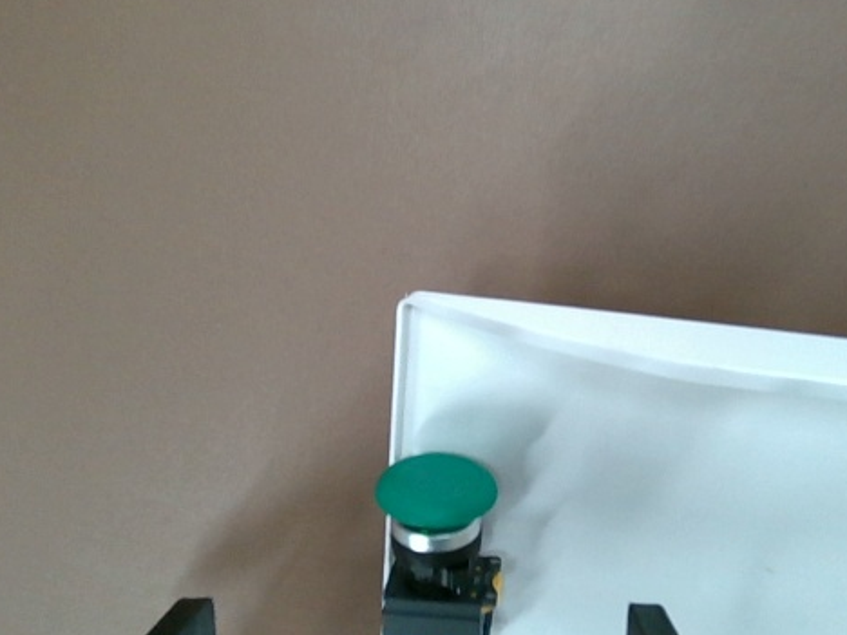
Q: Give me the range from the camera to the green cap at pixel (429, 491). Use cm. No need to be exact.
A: 25 cm
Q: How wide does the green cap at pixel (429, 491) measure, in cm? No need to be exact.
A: 3 cm
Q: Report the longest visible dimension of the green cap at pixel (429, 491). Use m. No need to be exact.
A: 0.04 m
